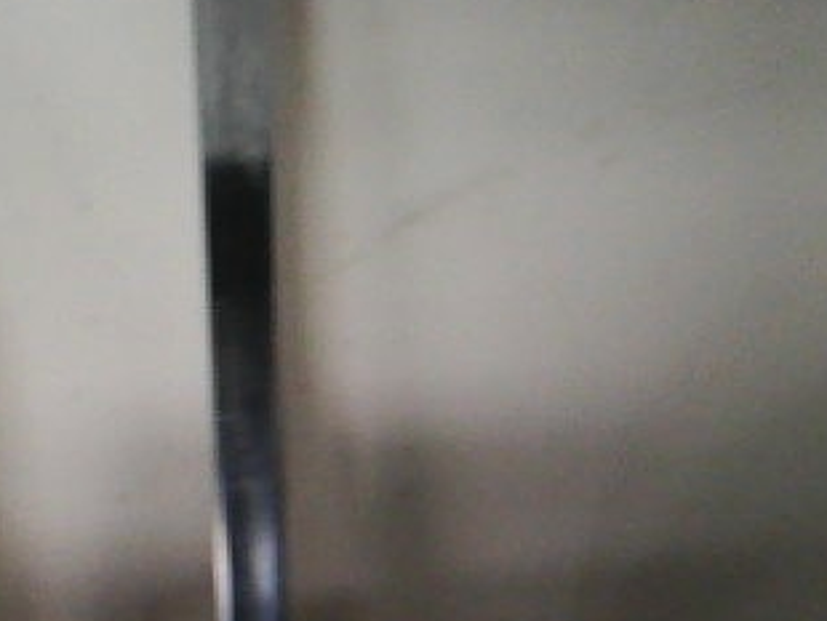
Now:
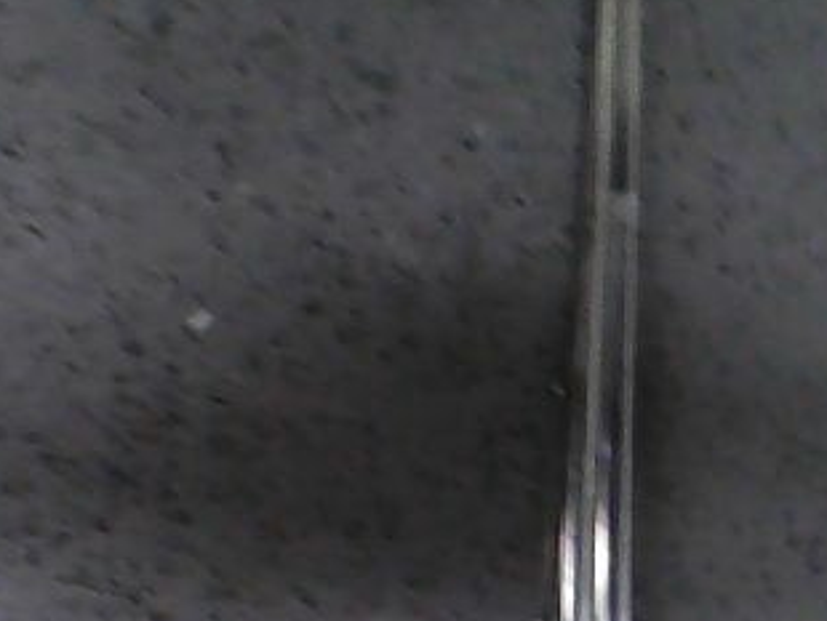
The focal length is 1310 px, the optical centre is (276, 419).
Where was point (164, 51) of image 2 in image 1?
out of view
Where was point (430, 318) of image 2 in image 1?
out of view
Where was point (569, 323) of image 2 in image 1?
out of view
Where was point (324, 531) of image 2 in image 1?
out of view
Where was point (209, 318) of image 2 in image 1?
out of view
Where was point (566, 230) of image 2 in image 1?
out of view
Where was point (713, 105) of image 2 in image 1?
out of view
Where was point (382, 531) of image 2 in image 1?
out of view
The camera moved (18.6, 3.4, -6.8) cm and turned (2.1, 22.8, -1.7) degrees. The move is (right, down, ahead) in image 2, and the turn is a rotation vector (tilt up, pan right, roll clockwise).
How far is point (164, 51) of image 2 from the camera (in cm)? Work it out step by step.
Same point in image 1: out of view, so can't triangulate
Estimated depth ≈ 22.4 cm
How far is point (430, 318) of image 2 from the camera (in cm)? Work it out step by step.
Same point in image 1: out of view, so can't triangulate
Estimated depth ≈ 23.4 cm
